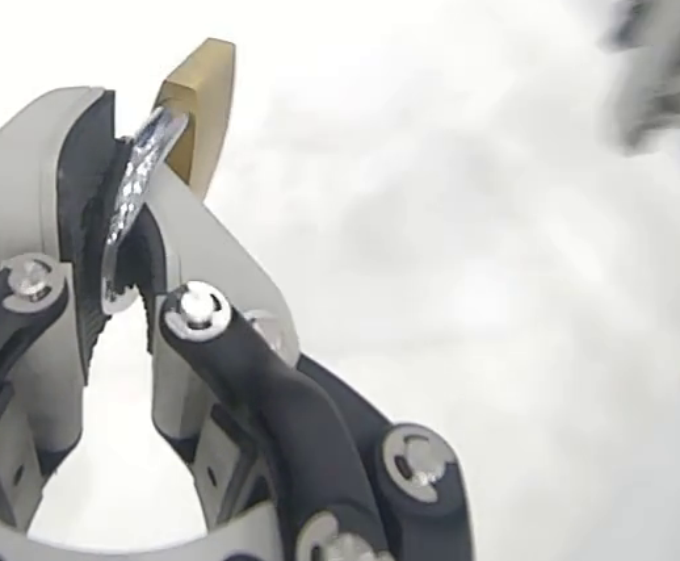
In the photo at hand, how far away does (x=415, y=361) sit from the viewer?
0.42m

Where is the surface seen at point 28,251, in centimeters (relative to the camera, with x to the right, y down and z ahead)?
(-4.6, -0.3, 8.9)

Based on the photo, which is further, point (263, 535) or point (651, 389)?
point (651, 389)

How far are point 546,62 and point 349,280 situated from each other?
321mm

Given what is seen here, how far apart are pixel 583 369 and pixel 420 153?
18.2 centimetres

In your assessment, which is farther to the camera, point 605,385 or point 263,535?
point 605,385

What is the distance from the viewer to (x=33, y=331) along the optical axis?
78mm

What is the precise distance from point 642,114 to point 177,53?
0.24 meters

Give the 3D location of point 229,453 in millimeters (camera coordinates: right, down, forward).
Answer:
(-15, 23, 90)

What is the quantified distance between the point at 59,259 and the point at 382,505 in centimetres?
5.6

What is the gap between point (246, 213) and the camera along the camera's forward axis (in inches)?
14.56

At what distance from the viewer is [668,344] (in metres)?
0.58

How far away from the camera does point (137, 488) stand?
0.999 ft

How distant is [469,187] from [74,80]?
29.0 centimetres

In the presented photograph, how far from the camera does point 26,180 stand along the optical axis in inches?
3.60

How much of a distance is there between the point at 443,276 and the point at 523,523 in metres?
0.15

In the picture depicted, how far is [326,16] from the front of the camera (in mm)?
449

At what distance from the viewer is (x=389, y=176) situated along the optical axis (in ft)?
1.46

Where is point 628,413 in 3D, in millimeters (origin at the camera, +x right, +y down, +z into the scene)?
(190, 86, 528)

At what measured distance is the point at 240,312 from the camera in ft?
0.32
